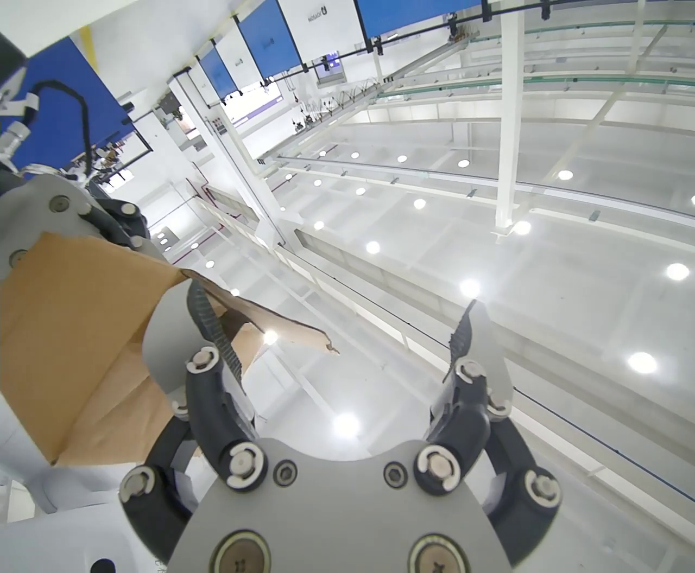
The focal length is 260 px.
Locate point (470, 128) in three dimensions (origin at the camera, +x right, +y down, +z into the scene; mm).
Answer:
(2624, -3286, 4989)

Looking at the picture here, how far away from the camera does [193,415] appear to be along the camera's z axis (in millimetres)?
70

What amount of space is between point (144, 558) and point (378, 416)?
4.406m

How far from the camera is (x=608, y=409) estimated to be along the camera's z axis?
300.7 centimetres

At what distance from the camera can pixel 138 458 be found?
4.12 inches

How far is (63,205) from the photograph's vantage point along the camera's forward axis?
5.62 inches

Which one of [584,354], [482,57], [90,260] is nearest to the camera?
[90,260]

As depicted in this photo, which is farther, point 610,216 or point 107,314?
point 610,216

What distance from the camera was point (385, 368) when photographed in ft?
15.134

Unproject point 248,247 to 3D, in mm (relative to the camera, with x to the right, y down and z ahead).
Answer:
(-2732, -1434, 7877)

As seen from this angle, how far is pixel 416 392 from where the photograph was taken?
4201 mm

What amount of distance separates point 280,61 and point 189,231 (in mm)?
6031

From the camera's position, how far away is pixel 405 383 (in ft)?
14.235

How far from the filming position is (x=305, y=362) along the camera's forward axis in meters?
5.291

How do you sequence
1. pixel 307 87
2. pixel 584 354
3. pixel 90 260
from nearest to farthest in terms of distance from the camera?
pixel 90 260, pixel 584 354, pixel 307 87

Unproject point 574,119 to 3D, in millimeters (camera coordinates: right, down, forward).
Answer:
(3918, -2908, 3942)

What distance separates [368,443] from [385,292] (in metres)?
2.730

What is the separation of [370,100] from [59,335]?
319.53 inches

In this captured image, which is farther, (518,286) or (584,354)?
(518,286)

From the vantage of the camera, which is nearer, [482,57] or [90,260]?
[90,260]

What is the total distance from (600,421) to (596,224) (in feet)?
8.559

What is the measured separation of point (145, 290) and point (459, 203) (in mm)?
5523

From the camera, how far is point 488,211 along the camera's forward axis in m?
4.440
